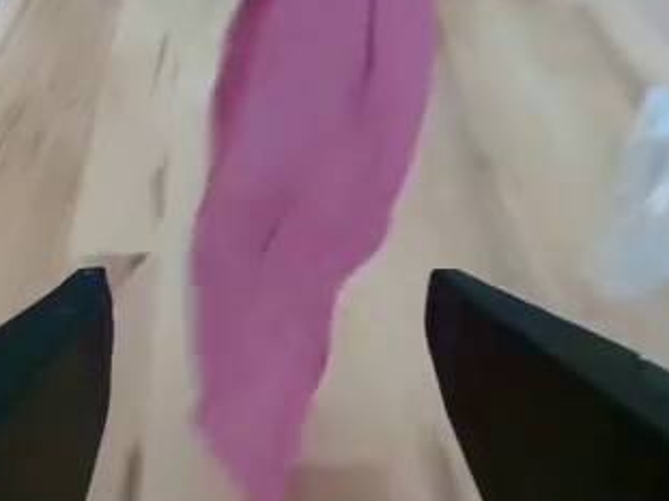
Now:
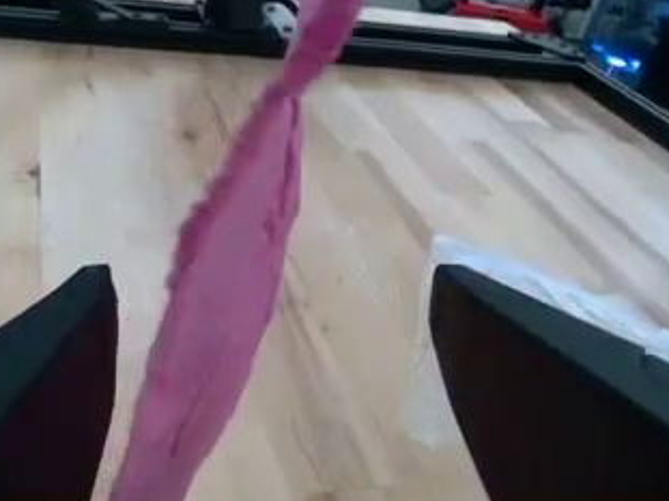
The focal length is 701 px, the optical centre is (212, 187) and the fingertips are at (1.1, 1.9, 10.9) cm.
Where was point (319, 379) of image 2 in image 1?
[506, 234]
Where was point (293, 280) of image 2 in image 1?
[485, 142]
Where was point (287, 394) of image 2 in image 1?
[467, 250]
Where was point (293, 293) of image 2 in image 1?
[485, 153]
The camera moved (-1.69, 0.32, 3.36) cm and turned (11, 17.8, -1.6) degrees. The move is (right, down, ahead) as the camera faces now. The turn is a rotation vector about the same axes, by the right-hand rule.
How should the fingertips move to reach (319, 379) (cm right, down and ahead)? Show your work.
Same point in image 1: (506, 234)
Lens distortion: small
Without the rotation = (506, 234) rotated by (-11, -17.8, 1.6) degrees = (274, 370)
Parallax in x = 274 - 319 = -45 px
Pixels from centre = 274 - 212 = 62 px
Depth = (focal length · move right - pixels from centre · move ahead) / parallax = (701 · (-1.69) - 62 · 3.36) / (-45) = (-1184.69 - 208.32) / (-45) = -1393.01 / (-45) = 31.0 cm
Right of the camera = (x - centre x) · depth / focal length = (319 - 212) · 31.0 / 701 = 4.7 cm
Down from the camera = (y - centre y) · depth / focal length = (379 - 187) · 31.0 / 701 = 8.5 cm
Offset = (right, down, depth) - fingertips = (4.7, 8.5, 31.0) - (1.1, 1.9, 10.9) = (3.6, 6.6, 20.1) cm
Would closing now pinch that exact spot? no
